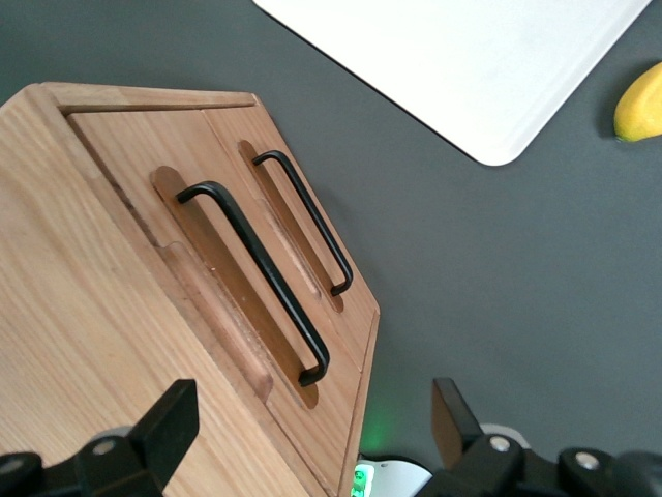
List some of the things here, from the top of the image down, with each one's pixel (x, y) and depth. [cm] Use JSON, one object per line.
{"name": "white tray", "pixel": [487, 77], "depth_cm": 45.0}
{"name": "yellow lemon", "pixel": [638, 113], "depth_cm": 40.2}
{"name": "wooden cabinet", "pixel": [152, 237], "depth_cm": 23.5}

